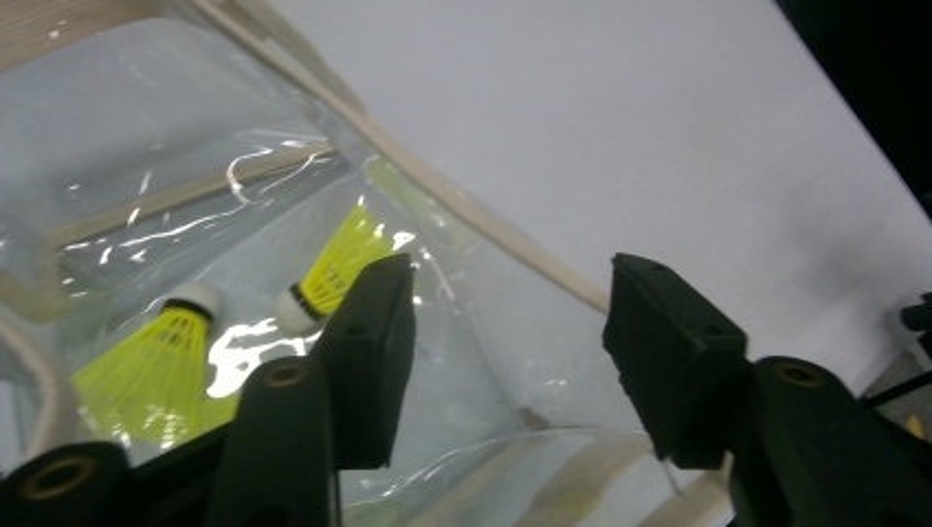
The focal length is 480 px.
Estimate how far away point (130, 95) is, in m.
0.301
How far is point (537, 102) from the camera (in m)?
0.412
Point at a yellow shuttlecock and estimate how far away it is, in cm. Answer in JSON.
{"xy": [357, 247], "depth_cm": 29.0}
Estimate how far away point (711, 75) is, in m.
0.498
